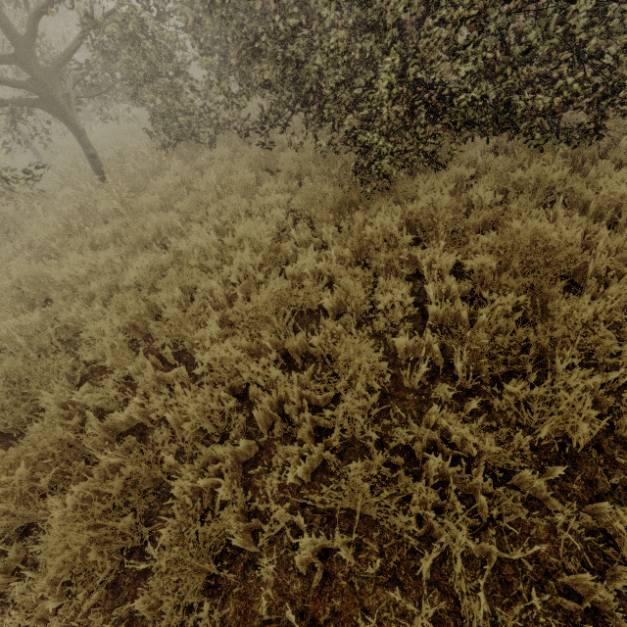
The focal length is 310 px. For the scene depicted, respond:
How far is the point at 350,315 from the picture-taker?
3438 millimetres

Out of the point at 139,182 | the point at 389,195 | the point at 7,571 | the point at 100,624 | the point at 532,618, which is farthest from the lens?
the point at 139,182

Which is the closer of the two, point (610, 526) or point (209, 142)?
point (610, 526)

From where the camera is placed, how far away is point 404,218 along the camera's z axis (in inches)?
180

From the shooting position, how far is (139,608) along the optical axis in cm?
202

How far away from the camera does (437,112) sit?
140 inches

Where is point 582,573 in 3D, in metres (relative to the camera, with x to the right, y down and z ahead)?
(1.67, 1.61, 1.94)

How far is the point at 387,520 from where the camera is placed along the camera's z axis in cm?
212

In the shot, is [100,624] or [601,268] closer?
[100,624]

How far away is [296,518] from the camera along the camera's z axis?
2.08 m

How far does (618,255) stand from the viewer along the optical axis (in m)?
3.28

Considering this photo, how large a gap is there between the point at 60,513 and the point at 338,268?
135 inches

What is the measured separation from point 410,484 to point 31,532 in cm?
326

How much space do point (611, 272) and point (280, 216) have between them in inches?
168

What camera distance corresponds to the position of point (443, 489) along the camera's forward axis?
2.38m

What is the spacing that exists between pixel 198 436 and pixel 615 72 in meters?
6.09

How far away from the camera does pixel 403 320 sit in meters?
3.59

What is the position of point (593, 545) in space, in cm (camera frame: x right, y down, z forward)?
(180, 149, 202)

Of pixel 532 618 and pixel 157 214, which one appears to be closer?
pixel 532 618

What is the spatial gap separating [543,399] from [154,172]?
9177mm

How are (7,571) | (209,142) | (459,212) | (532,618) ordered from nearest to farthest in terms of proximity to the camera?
1. (532,618)
2. (7,571)
3. (459,212)
4. (209,142)

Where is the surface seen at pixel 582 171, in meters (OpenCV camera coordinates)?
(3.98, -2.10, 4.64)

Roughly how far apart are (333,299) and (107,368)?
281cm
